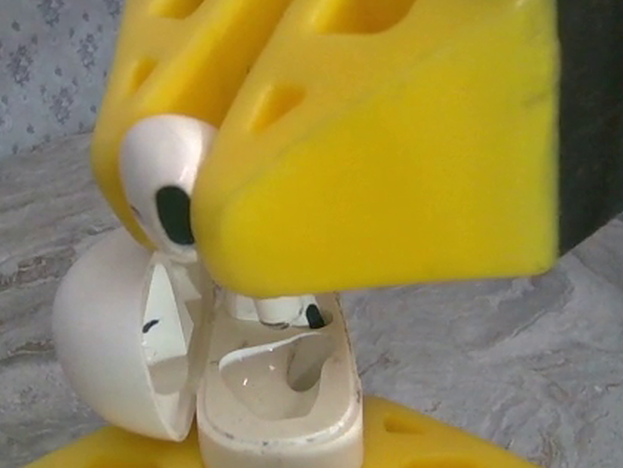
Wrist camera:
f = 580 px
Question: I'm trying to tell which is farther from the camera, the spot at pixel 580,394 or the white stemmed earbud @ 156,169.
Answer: The spot at pixel 580,394

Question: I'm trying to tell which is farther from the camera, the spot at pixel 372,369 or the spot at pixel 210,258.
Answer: The spot at pixel 372,369

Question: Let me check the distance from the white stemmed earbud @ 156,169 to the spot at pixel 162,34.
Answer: 24 millimeters

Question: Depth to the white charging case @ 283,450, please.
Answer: 62 millimeters

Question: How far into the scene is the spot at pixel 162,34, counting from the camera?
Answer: 71 millimeters

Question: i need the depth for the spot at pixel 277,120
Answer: 53 millimeters

